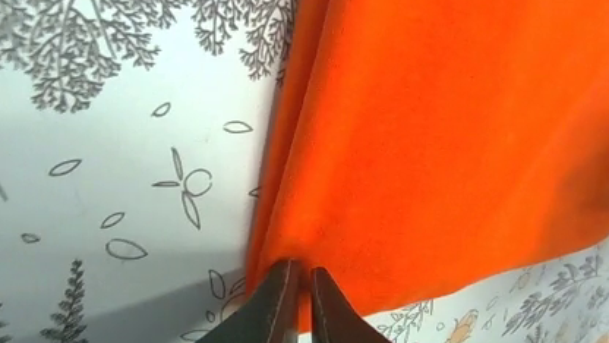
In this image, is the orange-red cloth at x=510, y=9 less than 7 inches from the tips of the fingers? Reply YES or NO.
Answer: YES
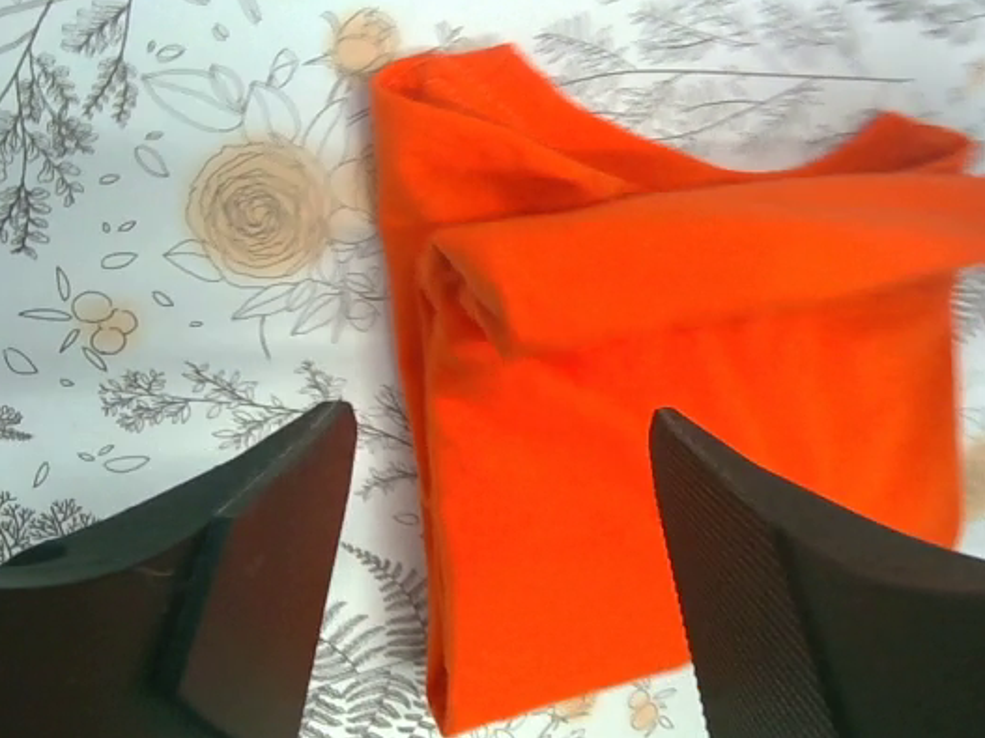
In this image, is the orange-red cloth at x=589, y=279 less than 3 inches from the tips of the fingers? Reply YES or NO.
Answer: YES
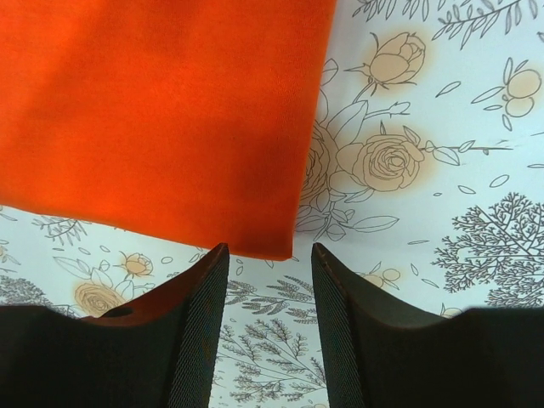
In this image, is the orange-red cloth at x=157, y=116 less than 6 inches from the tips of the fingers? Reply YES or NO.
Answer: YES
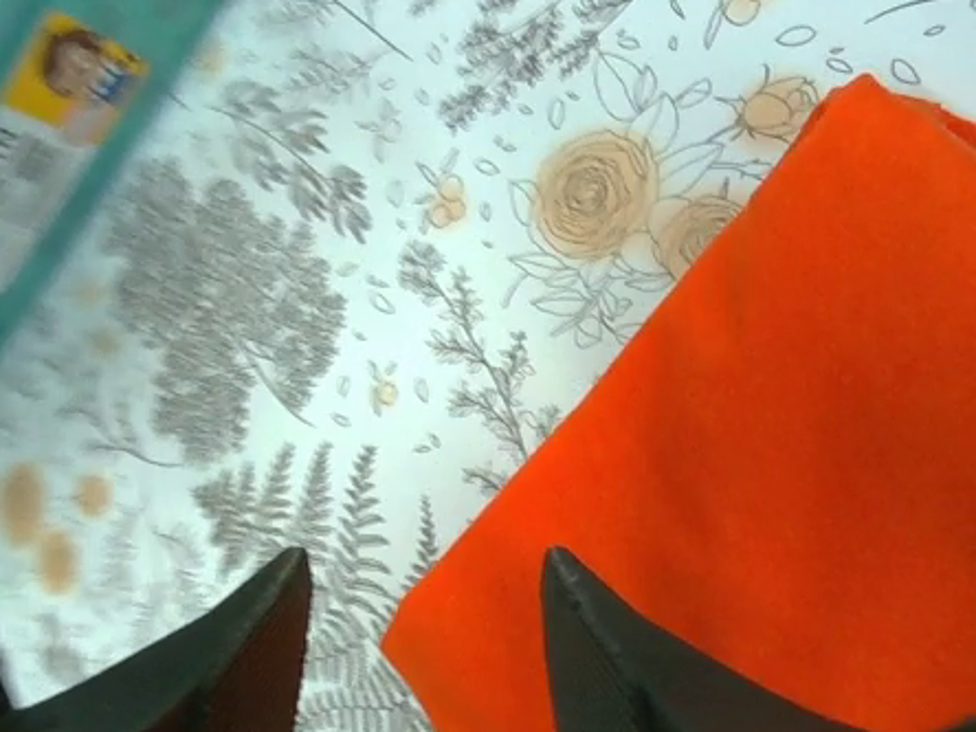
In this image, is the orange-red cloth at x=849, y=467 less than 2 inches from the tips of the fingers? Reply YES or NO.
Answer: NO
